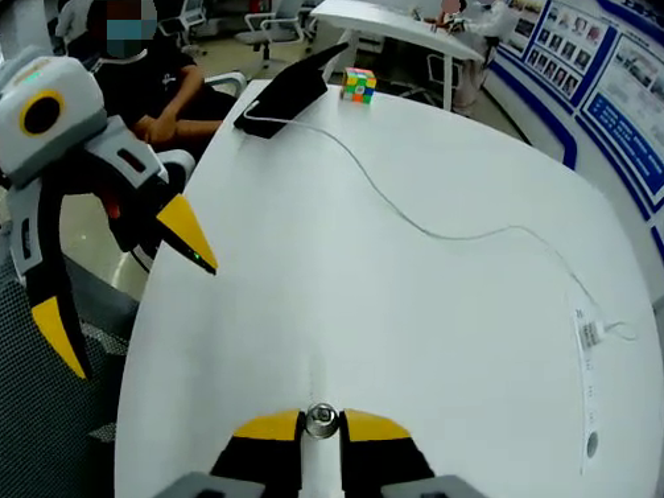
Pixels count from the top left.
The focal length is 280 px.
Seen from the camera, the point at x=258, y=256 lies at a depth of 276 millimetres.
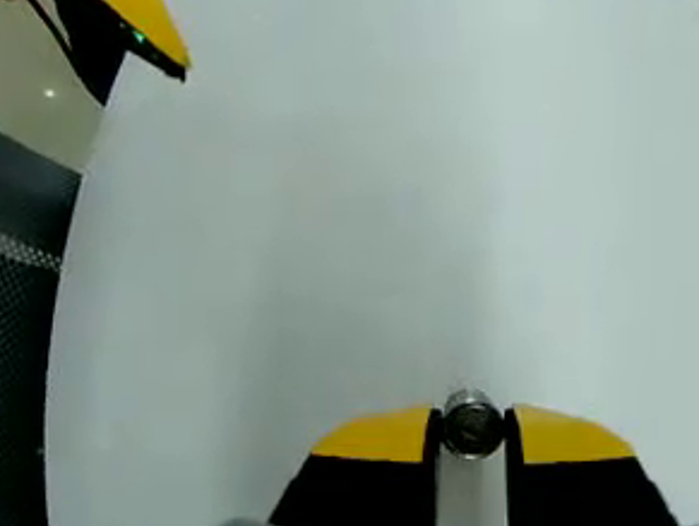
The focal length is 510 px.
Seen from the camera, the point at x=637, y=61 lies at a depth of 190 millimetres.
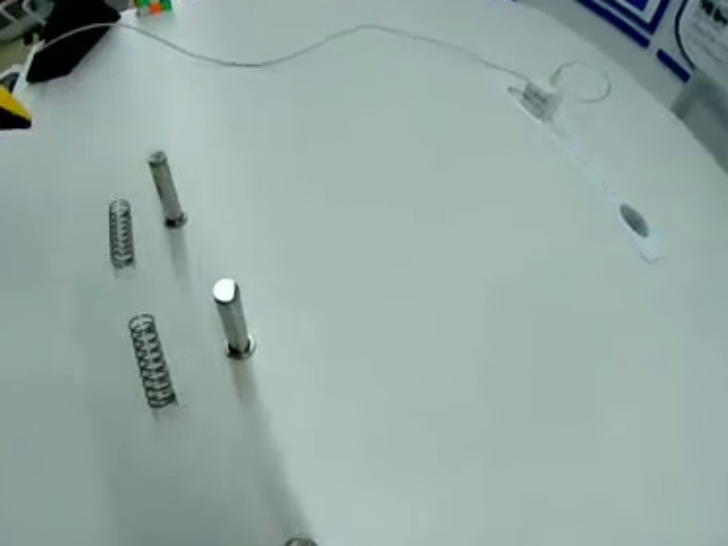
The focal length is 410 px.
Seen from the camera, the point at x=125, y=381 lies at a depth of 192 millimetres.
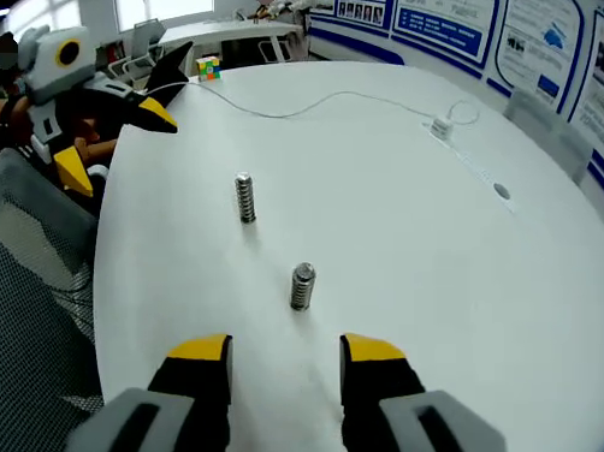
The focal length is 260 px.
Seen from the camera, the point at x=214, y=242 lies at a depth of 242 millimetres.
